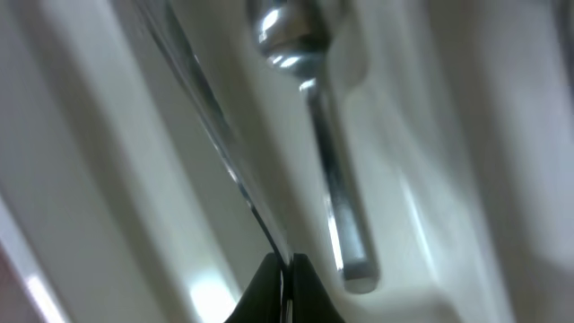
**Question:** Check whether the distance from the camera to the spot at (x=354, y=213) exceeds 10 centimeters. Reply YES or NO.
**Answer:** YES

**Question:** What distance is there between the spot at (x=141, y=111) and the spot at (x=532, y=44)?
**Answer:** about 19.7 centimeters

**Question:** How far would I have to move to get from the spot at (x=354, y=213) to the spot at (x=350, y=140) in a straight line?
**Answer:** about 4.0 centimeters

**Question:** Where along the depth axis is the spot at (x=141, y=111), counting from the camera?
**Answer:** about 16.9 centimeters

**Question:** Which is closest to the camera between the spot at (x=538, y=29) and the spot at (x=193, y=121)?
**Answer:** the spot at (x=538, y=29)

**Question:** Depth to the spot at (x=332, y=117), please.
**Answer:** about 14.7 centimeters

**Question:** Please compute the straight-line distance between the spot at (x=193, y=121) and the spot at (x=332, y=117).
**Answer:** about 7.7 centimeters

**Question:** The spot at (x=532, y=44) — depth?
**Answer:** about 12.4 centimeters

